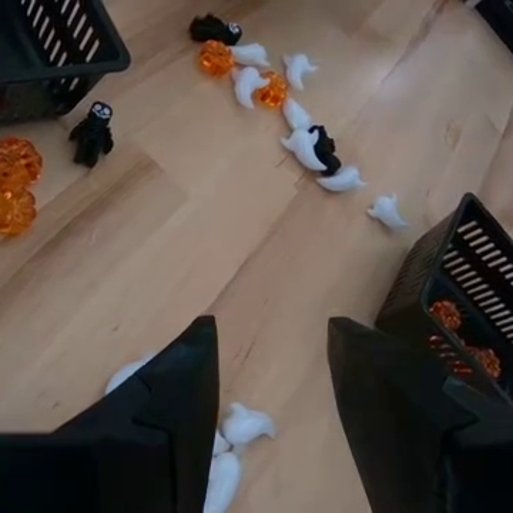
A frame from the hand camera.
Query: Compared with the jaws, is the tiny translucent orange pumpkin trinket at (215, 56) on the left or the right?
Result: left
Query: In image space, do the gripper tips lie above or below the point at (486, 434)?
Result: The gripper tips appear above the point at (486, 434) in the photo.
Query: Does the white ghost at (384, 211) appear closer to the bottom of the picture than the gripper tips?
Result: No.
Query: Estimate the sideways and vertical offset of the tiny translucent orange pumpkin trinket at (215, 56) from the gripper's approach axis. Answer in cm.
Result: Move 3 centimeters left and 8 centimeters up.
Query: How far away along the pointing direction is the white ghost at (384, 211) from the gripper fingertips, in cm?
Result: I'd say 22 centimeters.
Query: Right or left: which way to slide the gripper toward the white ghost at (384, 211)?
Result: Right, that's it.
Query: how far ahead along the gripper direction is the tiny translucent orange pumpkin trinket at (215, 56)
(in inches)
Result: 9 inches ahead.
